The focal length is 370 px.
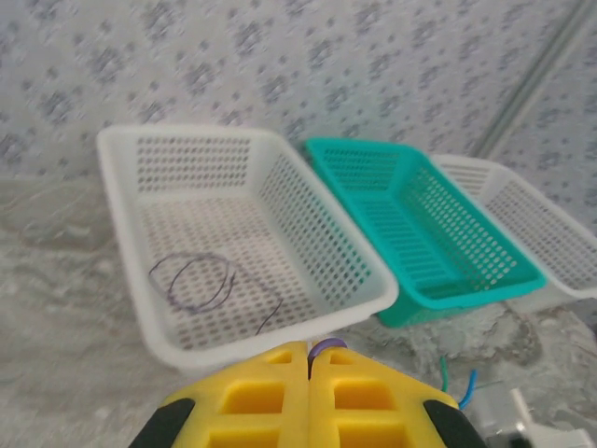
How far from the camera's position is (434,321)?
532 millimetres

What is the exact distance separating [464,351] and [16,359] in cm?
51.9

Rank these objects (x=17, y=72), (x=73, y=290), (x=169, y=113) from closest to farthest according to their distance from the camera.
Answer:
(x=73, y=290) < (x=17, y=72) < (x=169, y=113)

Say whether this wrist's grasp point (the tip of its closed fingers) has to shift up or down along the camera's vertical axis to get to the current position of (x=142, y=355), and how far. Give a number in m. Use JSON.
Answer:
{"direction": "down", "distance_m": 0.097}

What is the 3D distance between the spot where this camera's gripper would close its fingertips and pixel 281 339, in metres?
0.227

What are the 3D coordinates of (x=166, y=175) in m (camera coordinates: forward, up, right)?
(0.528, 0.072, -0.197)

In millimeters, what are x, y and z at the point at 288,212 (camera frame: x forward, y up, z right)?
(545, 18, -21)

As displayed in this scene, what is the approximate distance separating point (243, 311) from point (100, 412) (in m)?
0.171

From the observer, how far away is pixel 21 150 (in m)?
0.487

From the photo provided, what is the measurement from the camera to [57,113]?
1.552 feet

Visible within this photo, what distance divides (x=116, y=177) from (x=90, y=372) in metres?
0.200

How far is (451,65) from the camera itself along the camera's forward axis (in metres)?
0.669

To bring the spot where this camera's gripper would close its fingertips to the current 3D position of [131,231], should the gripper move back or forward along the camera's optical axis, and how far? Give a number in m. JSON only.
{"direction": "forward", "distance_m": 0.255}

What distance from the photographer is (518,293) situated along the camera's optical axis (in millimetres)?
466

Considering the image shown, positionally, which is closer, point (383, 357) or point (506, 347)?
point (383, 357)

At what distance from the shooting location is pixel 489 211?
2.739 feet

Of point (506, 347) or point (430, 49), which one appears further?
point (430, 49)

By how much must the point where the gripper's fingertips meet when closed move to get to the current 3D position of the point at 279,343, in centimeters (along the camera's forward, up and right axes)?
(21.5, -6.5, -2.1)

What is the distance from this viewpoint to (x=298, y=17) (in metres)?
0.506

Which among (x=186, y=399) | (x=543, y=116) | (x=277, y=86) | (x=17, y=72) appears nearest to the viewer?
(x=186, y=399)

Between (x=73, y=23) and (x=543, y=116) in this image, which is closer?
(x=73, y=23)

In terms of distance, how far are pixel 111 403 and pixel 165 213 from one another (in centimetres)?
26.2

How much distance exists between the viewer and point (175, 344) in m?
0.381

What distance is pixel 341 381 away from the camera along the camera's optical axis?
0.071 m

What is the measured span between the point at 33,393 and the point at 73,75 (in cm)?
36.2

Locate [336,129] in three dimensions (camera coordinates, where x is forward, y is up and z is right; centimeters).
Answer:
(66.8, 17.4, 6.1)

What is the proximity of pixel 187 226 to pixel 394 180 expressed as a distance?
1.373 ft
